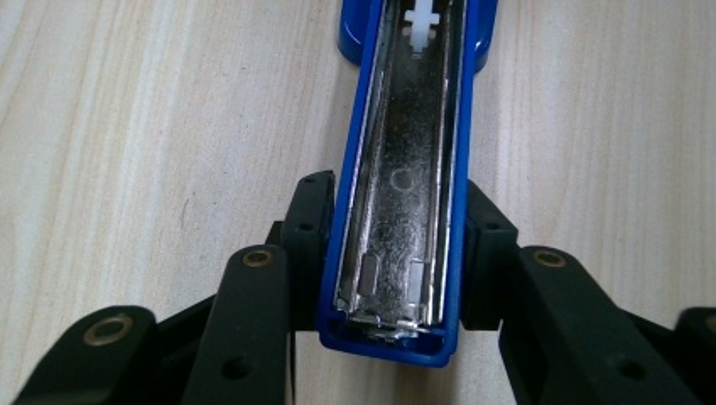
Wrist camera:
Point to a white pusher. (423, 21)
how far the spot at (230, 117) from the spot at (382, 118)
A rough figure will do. 6 cm
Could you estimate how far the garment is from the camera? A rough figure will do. not in view
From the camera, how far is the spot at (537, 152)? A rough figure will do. 12 cm
